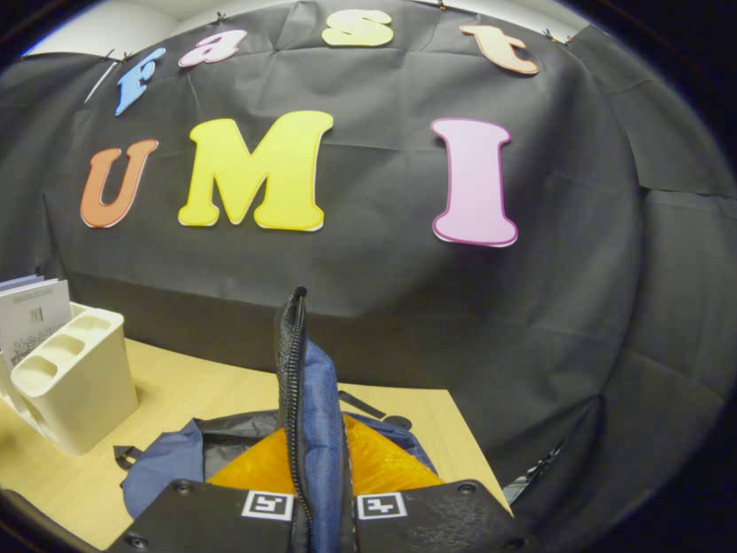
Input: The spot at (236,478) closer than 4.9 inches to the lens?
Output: Yep
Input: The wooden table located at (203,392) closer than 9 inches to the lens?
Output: Nope
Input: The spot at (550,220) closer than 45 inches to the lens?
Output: Yep
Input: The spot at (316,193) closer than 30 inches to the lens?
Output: Yep
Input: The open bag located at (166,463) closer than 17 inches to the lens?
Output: Yep
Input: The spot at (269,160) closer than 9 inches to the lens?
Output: Nope
